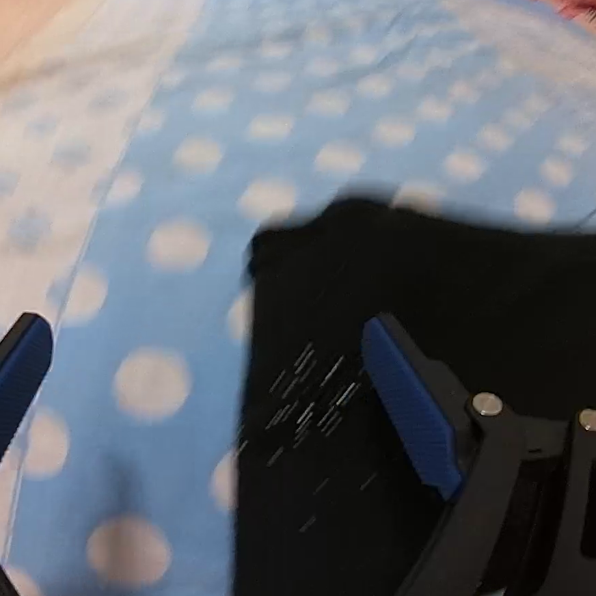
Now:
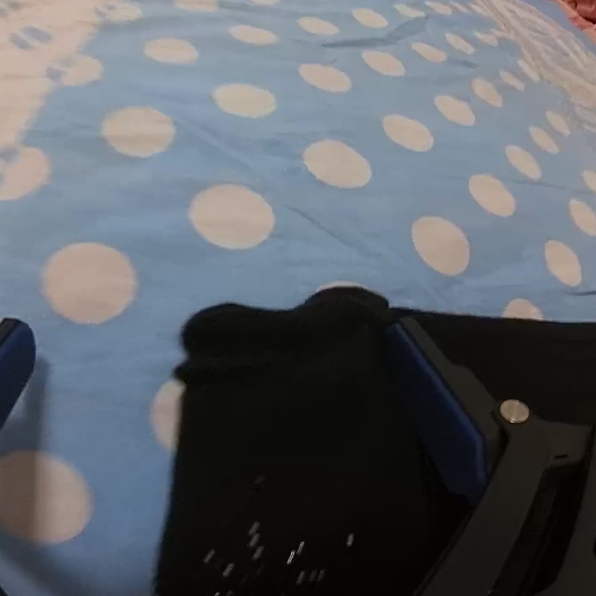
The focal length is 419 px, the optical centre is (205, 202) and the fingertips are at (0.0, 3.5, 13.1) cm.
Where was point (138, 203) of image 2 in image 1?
[206, 196]
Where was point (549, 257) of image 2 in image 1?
[519, 205]
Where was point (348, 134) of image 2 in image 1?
[346, 141]
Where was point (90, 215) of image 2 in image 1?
[174, 206]
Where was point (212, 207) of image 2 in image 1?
[254, 195]
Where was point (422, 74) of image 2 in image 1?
[406, 88]
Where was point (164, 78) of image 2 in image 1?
[210, 120]
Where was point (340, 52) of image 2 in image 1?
[340, 84]
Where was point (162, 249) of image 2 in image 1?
[224, 220]
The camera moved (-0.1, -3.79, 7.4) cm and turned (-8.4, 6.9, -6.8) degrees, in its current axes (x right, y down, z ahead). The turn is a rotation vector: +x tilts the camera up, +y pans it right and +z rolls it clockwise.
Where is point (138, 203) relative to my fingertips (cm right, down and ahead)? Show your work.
Match in image 1: (206, 196)
Lens distortion: small
Corrected for the turn = (206, 196) rotated by (8.4, -6.9, 6.8) degrees = (159, 131)
Disparity in y = 131 − 203 = -72 px
Pixels from centre = 131 − 202 = -71 px
Depth = (focal length × move down − pixels from centre × move ahead) ÷ disparity = (419 × (-3.79) − (-71) × 7.4) ÷ (-72) = (-1588.01 − (-525.4)) ÷ (-72) = -1062.61 ÷ (-72) = 14.8 cm
Right of the camera = (x − centre x) × depth ÷ focal length = (138 − 205) × 14.8 ÷ 419 = -2.4 cm
Down from the camera = (y − centre y) × depth ÷ focal length = (203 − 202) × 14.8 ÷ 419 = 0.0 cm
From the fingertips = (right, down, depth) − fingertips = (-2.4, 0.0, 14.8) − (0.0, 3.5, 13.1) = (-2.4, -3.5, 1.7) cm
Would the fingertips close on that exact spot? no
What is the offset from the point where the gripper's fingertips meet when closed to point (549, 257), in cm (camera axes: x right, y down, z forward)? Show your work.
Match in image 1: (519, 205)
Lens distortion: too large to triangulate
Depth ≈ 15.6 cm
Right of the camera ≈ 17.3 cm
Down from the camera ≈ 2.7 cm
From the fingertips = (right, down, depth) − fingertips = (17.3, 2.7, 15.6) − (0.0, 3.5, 13.1) = (17.3, -0.8, 2.5) cm
Would the fingertips close on that exact spot? no
